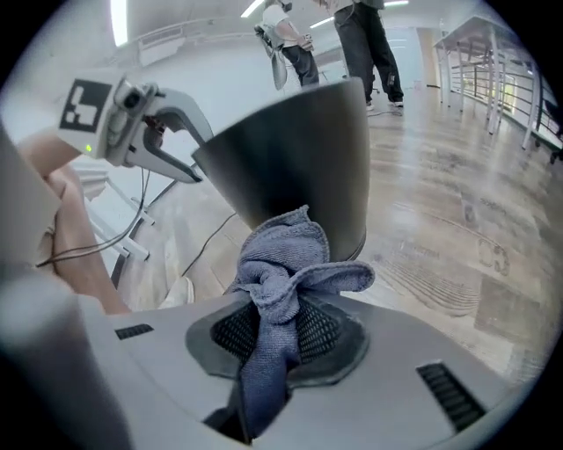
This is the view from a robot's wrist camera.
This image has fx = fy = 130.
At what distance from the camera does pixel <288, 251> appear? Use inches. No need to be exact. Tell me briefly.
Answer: Roughly 4 inches.
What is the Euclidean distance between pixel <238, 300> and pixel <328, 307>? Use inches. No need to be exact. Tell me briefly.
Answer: Somewhere around 2 inches.
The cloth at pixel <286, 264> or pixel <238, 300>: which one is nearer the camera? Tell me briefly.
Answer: pixel <238, 300>
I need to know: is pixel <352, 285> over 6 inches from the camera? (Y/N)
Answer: N
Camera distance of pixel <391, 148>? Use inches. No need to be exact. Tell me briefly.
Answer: It's roughly 15 inches from the lens.
